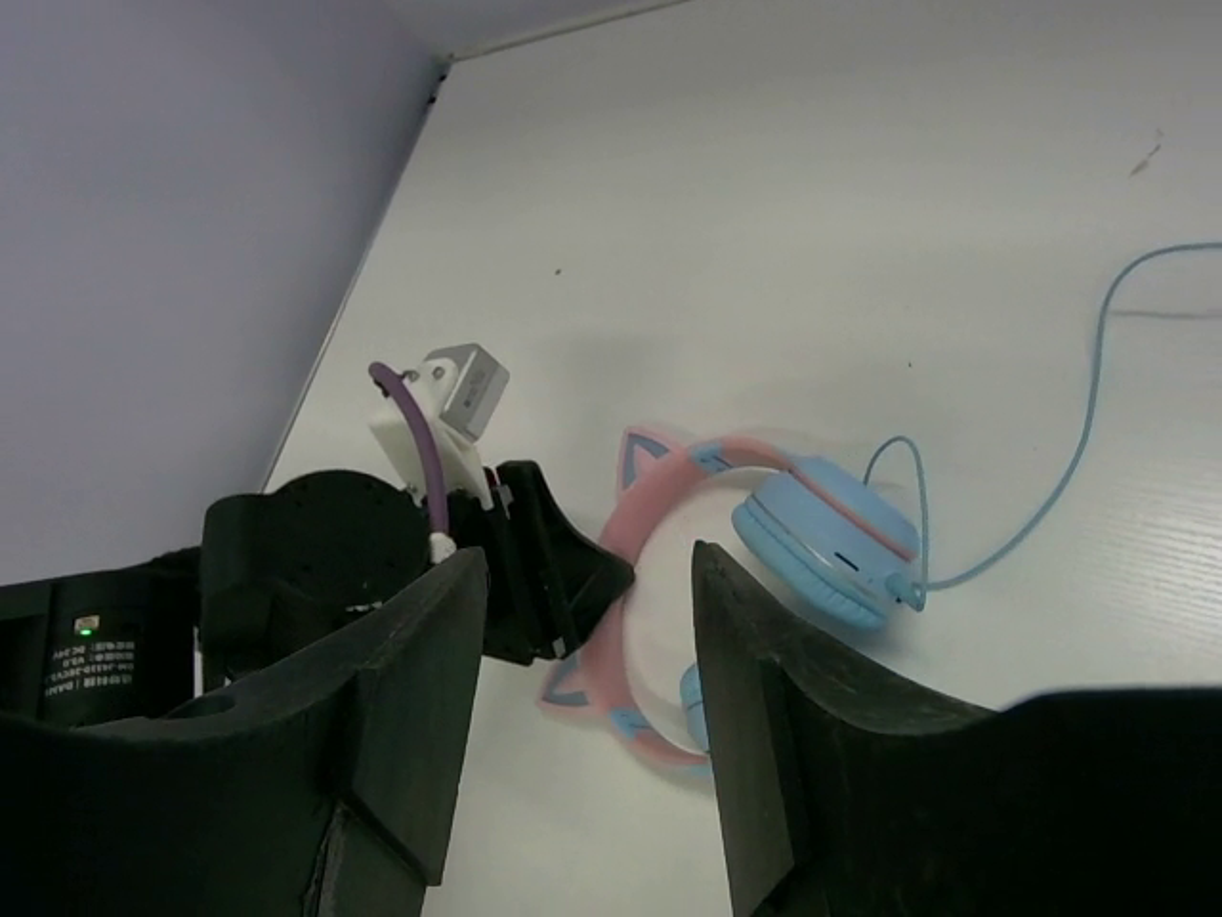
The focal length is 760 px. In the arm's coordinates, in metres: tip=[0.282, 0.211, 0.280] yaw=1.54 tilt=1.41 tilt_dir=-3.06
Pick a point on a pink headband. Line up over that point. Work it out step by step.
Pink headband: at (659, 469)
Where the gripper would land: (919, 729)
Error right in the picture: about -0.119 m
Error up in the picture: about 0.160 m
Picture right, in the arm's axes = (cos(yaw), sin(yaw)) = (cos(1.54), sin(1.54)) = (0.031, 1.000)
Picture up, in the arm's axes = (-sin(yaw), cos(yaw)) = (-1.000, 0.031)
Move = error right * picture right + error up * picture up = -0.119 * (0.031, 1.000) + 0.160 * (-1.000, 0.031) = (-0.164, -0.114) m
New position = tip + move = (0.282, 0.211) + (-0.164, -0.114) = (0.118, 0.097) m
Length of the move = sqrt((-0.164)^2 + (-0.114)^2) = 0.200 m
Lined up already (within 0.02 m)? 0.200 >= 0.02, so no
